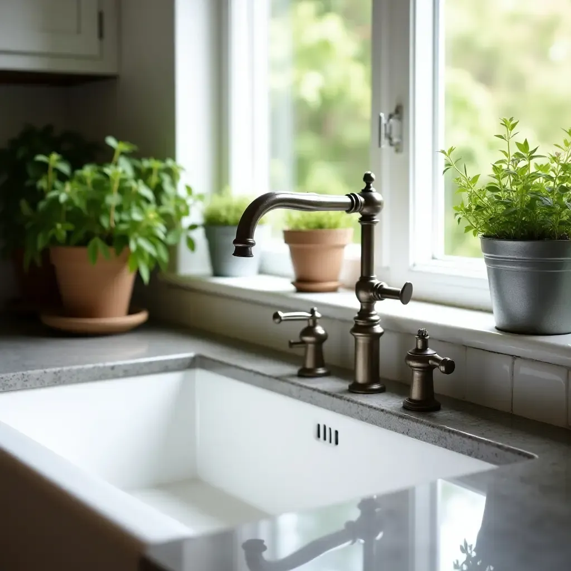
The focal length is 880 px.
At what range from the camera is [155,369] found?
1786mm

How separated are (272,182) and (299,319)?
0.73 metres

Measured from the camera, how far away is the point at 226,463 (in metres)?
1.76

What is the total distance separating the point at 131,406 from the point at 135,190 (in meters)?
0.51

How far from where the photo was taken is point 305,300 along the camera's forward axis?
70.6 inches

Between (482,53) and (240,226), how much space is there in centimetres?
64

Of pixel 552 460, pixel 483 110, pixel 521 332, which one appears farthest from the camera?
pixel 483 110

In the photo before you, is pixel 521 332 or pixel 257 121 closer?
pixel 521 332

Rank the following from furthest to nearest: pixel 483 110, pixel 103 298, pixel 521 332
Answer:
1. pixel 103 298
2. pixel 483 110
3. pixel 521 332

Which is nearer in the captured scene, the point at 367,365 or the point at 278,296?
the point at 367,365

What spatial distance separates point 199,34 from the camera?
2.26 meters

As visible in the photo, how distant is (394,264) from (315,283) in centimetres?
18

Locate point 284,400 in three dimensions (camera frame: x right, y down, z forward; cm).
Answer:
(0, 21, 159)

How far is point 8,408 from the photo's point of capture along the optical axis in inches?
65.1

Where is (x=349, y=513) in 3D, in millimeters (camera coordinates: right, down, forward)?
(69, 244, 944)

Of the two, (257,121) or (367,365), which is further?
(257,121)

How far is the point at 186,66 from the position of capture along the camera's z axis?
2246mm

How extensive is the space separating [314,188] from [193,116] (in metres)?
0.42

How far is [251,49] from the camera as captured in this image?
2.28m

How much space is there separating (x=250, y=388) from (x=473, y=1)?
836 mm

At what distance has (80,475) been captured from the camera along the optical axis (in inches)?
42.3

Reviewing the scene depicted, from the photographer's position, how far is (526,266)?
4.19 ft

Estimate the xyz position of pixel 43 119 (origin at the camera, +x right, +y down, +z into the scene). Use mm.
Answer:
(-724, -497, 2641)
